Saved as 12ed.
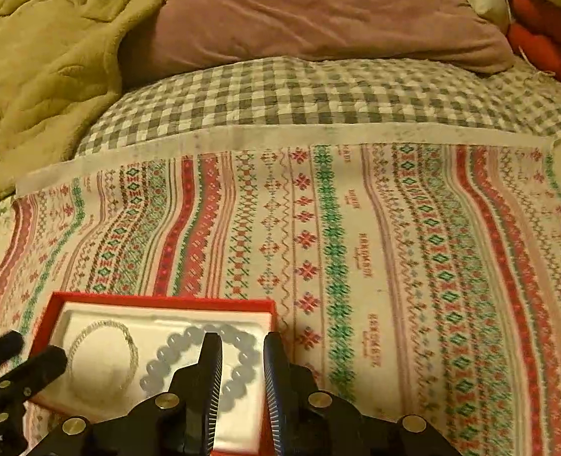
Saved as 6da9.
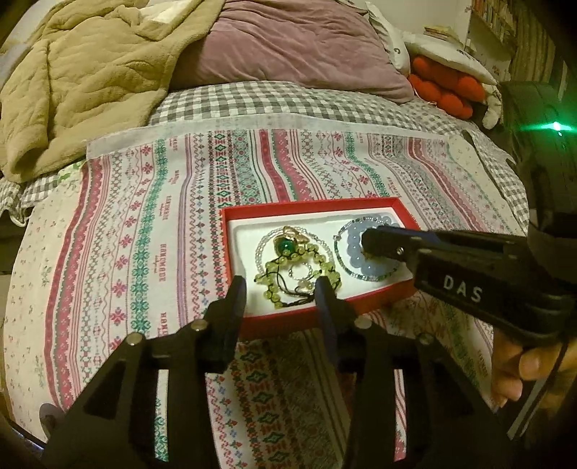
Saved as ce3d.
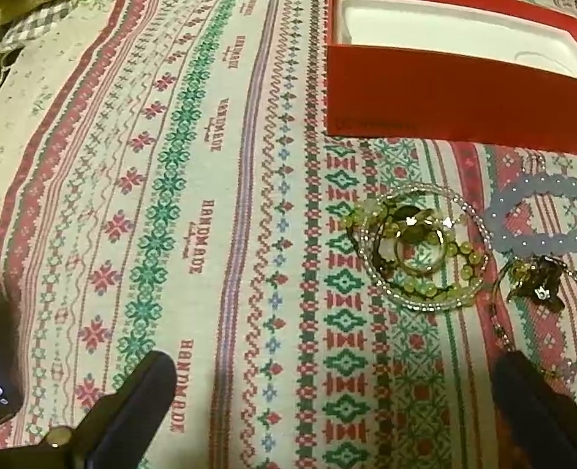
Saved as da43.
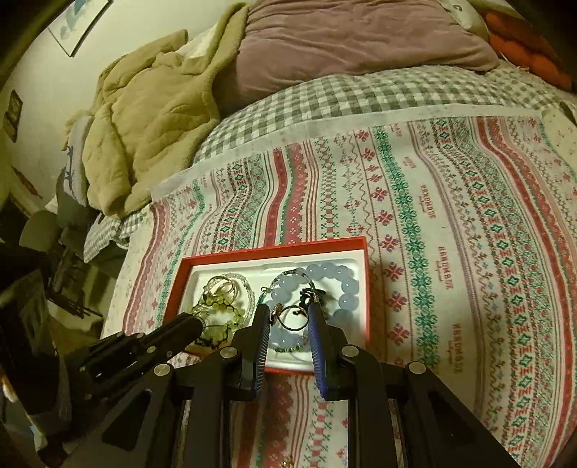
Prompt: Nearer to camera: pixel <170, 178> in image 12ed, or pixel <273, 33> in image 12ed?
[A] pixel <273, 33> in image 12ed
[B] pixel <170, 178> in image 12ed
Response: [B] pixel <170, 178> in image 12ed

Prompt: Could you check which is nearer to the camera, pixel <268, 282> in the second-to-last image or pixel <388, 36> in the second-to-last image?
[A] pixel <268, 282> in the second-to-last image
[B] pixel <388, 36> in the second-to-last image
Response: [A] pixel <268, 282> in the second-to-last image

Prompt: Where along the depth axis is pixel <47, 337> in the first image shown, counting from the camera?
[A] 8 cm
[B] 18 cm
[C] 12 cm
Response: [B] 18 cm

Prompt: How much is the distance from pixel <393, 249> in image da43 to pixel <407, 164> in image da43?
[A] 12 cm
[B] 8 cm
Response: [A] 12 cm

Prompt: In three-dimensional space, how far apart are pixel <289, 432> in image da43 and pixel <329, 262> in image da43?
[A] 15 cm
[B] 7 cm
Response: [A] 15 cm

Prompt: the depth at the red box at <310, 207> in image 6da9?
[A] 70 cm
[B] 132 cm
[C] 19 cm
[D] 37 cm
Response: [C] 19 cm

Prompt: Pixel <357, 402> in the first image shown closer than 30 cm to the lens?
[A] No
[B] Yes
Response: [B] Yes

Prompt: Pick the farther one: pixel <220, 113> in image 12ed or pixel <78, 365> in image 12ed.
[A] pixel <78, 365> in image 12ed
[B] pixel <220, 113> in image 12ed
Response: [B] pixel <220, 113> in image 12ed

